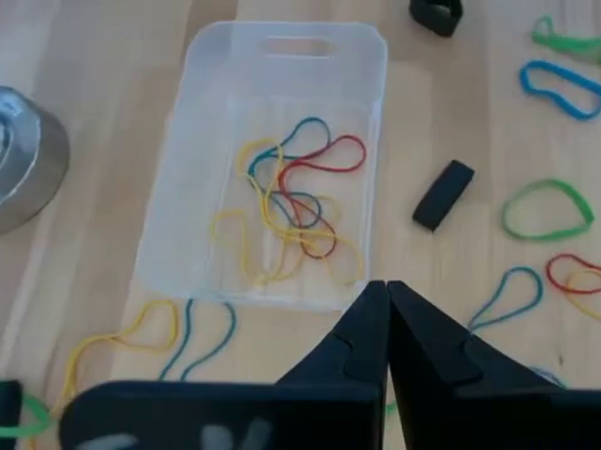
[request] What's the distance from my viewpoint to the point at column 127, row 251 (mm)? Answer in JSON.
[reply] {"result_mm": 344}
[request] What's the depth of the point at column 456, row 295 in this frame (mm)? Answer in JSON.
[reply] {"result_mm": 289}
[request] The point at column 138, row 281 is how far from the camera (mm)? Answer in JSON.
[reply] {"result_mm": 334}
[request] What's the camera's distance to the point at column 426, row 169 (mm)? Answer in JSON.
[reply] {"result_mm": 322}
